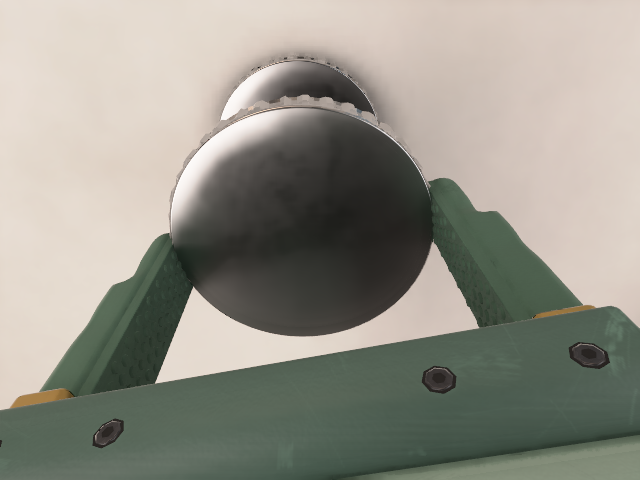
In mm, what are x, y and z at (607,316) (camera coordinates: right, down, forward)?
(43, 12, 61)

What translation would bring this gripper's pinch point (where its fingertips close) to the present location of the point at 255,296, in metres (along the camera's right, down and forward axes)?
(-0.019, 0.025, 0.000)

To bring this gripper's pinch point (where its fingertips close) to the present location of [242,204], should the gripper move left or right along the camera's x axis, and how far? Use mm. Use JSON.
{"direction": "left", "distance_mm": 20}

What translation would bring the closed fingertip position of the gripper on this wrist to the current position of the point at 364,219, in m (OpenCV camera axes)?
(0.021, -0.003, -0.015)

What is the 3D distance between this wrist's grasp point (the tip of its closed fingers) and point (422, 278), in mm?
164

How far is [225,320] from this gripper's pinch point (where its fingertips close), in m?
0.180

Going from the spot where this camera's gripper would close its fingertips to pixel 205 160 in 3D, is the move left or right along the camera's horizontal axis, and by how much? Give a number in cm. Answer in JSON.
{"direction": "left", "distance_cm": 3.0}

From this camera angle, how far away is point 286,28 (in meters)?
0.208

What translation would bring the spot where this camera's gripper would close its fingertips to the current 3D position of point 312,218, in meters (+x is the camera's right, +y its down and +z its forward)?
(0.003, -0.003, -0.016)

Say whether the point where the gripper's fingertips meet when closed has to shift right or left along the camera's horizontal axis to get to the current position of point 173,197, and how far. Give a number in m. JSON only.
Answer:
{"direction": "left", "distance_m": 0.042}

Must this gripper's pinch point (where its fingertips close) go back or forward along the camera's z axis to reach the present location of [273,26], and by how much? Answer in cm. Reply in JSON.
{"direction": "forward", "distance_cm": 5.5}

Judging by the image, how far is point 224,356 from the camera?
12.82 inches

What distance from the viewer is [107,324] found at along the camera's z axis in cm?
10.8

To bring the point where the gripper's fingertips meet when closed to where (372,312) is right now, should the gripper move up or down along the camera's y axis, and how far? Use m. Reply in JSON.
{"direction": "down", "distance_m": 0.032}

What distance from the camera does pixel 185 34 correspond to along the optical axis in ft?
0.682

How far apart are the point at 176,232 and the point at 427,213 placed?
86 millimetres

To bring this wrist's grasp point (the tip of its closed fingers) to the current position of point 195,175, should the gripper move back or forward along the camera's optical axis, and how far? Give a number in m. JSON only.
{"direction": "back", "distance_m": 0.025}

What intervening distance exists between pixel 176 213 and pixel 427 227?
8.5 cm

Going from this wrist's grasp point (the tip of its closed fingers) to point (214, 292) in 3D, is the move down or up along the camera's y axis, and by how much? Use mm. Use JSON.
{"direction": "down", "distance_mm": 24}

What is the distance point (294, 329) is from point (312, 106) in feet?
0.286
